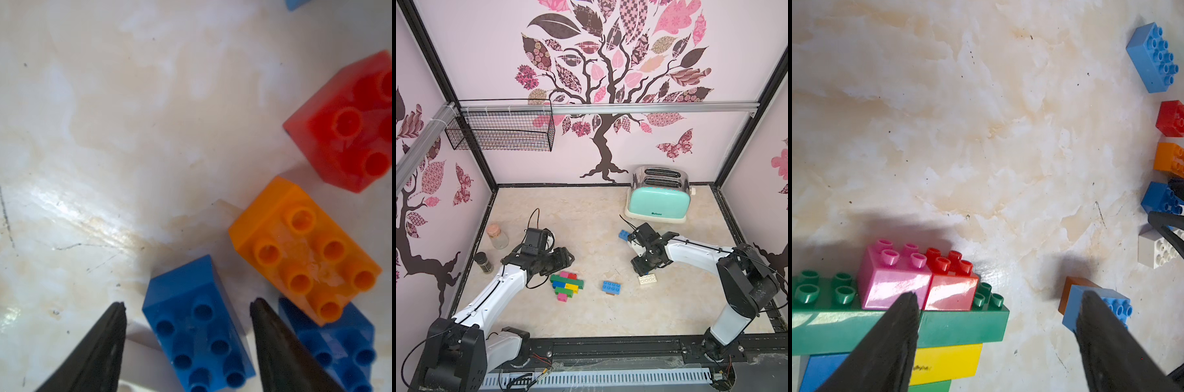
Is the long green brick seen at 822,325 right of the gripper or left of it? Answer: Left.
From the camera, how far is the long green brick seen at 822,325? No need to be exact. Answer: 12cm.
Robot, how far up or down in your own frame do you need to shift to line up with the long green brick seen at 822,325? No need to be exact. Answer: Down by 3cm.
